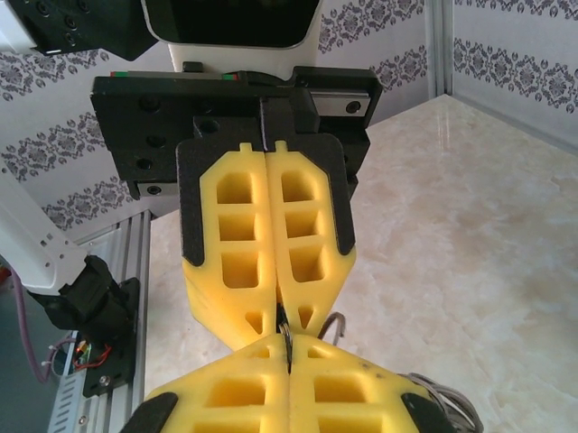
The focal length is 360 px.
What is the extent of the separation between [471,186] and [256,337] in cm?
55.0

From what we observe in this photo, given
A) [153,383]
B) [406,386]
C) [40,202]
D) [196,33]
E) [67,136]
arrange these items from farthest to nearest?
1. [40,202]
2. [67,136]
3. [153,383]
4. [196,33]
5. [406,386]

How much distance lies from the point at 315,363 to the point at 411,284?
1.368 ft

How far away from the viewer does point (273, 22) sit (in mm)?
102

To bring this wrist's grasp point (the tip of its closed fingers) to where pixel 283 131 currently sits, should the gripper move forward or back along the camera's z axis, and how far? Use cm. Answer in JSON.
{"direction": "forward", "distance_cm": 2.0}

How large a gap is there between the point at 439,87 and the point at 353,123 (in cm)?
78.4

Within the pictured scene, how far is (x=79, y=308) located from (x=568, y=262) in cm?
60.4

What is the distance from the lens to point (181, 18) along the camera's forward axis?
10.2 cm

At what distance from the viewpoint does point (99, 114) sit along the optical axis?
0.365 ft

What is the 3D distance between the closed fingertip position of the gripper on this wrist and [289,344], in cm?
1.1

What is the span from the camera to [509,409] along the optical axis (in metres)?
0.329

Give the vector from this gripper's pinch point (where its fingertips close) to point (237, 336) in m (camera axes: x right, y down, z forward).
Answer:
(-0.015, -0.003, 0.006)

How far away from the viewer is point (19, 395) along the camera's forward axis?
0.515 meters

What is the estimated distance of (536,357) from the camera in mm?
353

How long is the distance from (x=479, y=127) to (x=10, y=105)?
84.2cm

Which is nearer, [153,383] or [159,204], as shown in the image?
[153,383]

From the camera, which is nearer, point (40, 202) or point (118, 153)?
point (118, 153)

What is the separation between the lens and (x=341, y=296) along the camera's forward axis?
47.8 cm

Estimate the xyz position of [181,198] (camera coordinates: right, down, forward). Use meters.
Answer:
(-0.031, -0.006, 0.100)

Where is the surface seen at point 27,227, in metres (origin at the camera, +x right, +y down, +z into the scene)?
(-0.293, 0.008, 0.393)

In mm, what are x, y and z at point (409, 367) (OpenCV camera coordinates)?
(130, 160, 383)

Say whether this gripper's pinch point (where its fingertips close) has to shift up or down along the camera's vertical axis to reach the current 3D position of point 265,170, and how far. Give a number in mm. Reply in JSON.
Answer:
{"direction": "up", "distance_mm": 50}

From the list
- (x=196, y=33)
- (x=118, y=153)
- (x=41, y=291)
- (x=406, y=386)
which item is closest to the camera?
(x=406, y=386)

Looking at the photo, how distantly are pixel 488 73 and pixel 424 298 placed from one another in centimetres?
50.4

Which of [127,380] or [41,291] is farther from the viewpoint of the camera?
[127,380]

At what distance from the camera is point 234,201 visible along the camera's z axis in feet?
0.371

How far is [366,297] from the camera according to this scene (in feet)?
1.526
